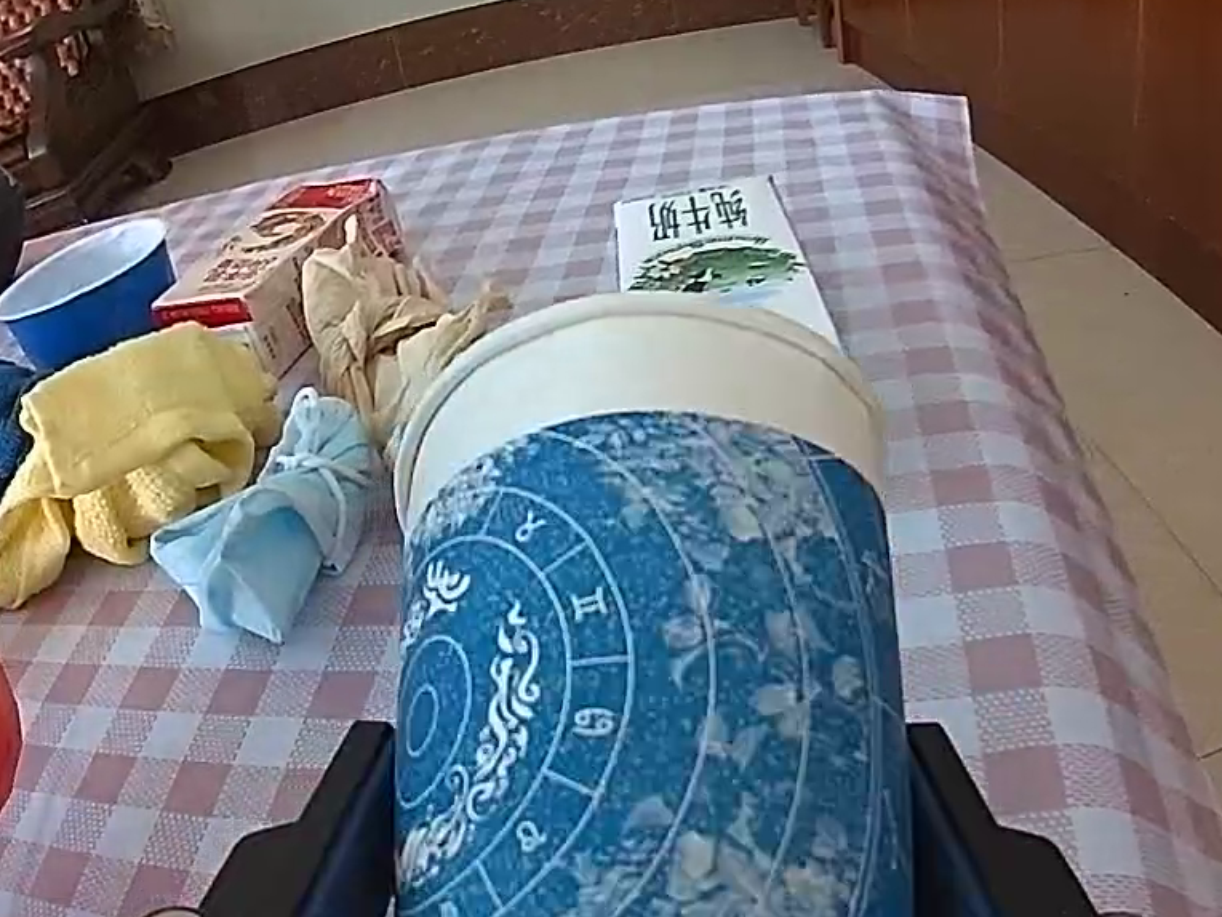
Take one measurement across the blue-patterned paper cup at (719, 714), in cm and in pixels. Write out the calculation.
True size ≈ 5.2 cm
Opposite edges: (399, 722), (903, 711)
Size in pixels = sqrt((903 - 399)^2 + (722 - 711)^2) = 504 px
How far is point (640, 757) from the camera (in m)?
0.083
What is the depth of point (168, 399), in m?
0.249
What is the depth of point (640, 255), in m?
0.281
